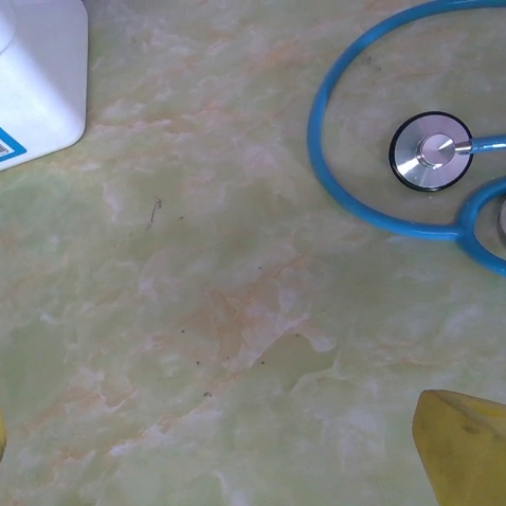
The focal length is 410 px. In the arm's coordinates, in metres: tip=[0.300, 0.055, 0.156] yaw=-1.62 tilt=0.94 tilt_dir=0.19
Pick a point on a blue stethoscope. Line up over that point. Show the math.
Blue stethoscope: at (433, 148)
Going straight down, the gripper lands at: (295, 442)
Offset right in the image ≈ 0.099 m
Offset up in the image ≈ 0.147 m
Image right, in the arm's axes = (cos(yaw), sin(yaw)) = (cos(-1.62), sin(-1.62)) = (-0.049, -0.999)
Image up, in the arm's axes = (-sin(yaw), cos(yaw)) = (0.999, -0.049)
Move = offset right × image right + offset up × image up = 0.099 × (-0.049, -0.999) + 0.147 × (0.999, -0.049) = (0.142, -0.106) m
Target = tip + move = (0.300, 0.055) + (0.142, -0.106) = (0.442, -0.051) m
Distance to move = √(0.142² + (-0.106)²) = 0.177 m
Lined up to begin with (within 0.02 m)? 0.177 ≥ 0.02, so no
